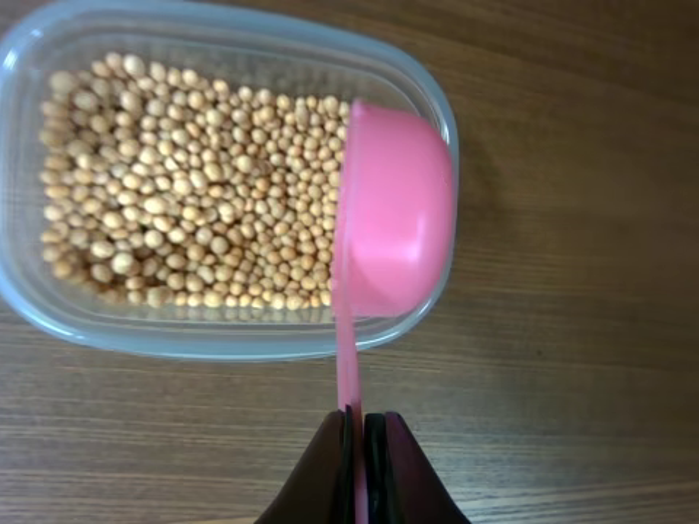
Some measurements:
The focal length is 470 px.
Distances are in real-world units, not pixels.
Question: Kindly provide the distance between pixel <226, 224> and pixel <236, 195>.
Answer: Approx. 0.013 m.

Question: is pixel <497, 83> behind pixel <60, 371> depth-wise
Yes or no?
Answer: Yes.

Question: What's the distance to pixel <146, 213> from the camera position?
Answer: Approx. 0.191 m.

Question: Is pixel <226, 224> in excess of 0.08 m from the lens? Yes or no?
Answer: Yes.

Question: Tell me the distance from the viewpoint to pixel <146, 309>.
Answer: Approx. 0.175 m.

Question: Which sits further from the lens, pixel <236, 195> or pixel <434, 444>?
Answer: Pixel <434, 444>.

